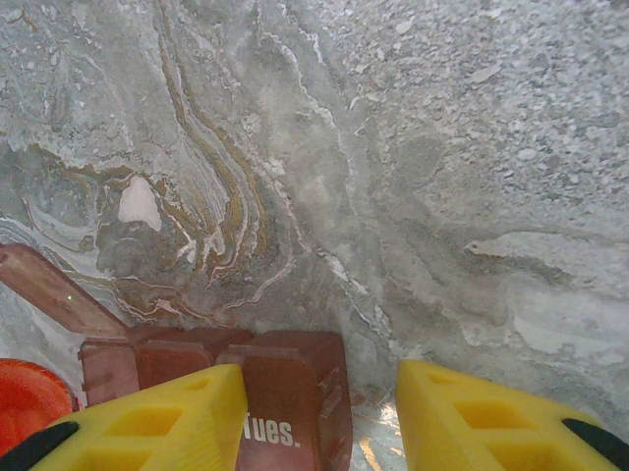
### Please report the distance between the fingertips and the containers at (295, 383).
about 8 mm

